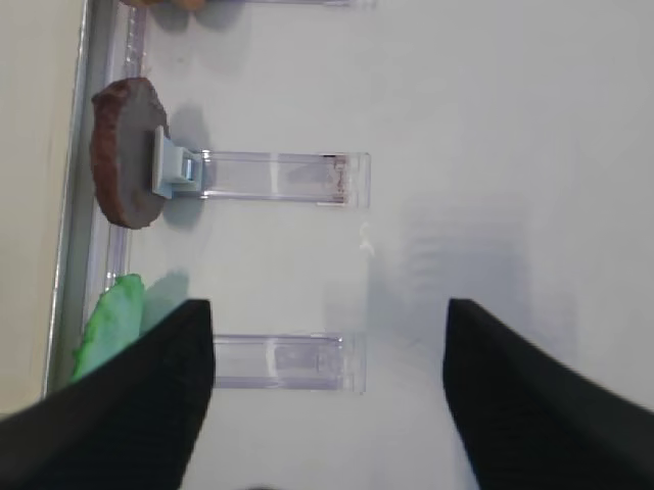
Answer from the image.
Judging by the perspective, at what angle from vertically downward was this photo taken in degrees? 3
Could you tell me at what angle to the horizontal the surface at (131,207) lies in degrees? 89
